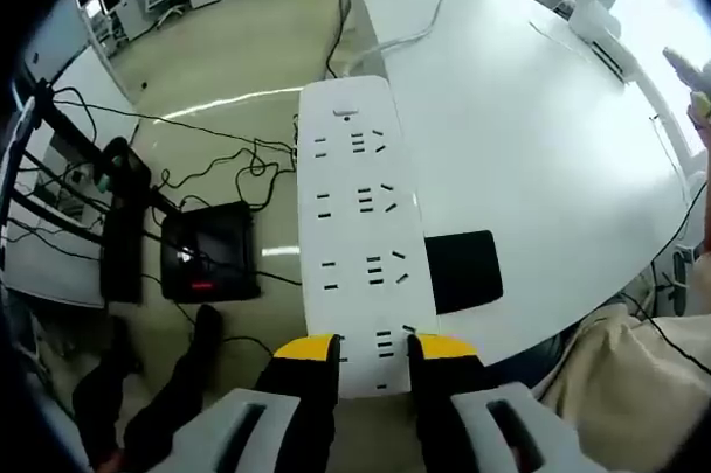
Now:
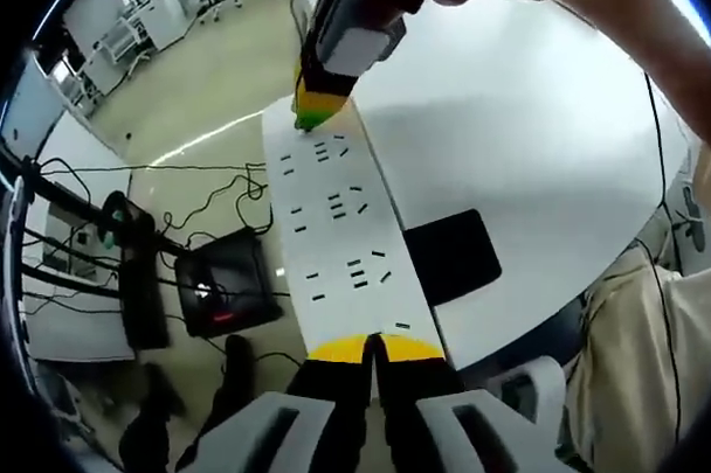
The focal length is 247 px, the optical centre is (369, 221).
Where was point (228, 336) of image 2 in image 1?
[201, 306]
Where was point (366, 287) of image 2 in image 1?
[381, 286]
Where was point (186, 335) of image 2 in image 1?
[159, 296]
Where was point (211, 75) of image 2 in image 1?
[238, 43]
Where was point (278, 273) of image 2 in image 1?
[264, 253]
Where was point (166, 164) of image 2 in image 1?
[177, 120]
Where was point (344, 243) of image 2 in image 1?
[366, 238]
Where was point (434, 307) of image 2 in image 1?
[439, 316]
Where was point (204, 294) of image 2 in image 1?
[186, 258]
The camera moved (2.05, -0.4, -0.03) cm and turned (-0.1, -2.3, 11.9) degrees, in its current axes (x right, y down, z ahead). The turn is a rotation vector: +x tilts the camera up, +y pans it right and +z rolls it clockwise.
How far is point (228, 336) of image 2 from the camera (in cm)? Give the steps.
In image 1: (201, 306)
Lens distortion: too large to triangulate
Depth ≈ 74.9 cm
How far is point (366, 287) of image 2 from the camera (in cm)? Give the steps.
In image 1: (381, 286)
Lens distortion: small
Corrected for the turn = (381, 286) rotated by (0.1, 2.3, -11.9) degrees = (404, 281)
Parallax in x = 404 - 366 = 38 px
Pixels from centre = 404 - 369 = 35 px
Depth = (focal length × move right - pixels from centre × move ahead) / parallax = (247 × 2.05 - 35 × (-0.03)) / 38 = (506.35 - (-1.05)) / 38 = 507.4 / 38 = 13.4 cm
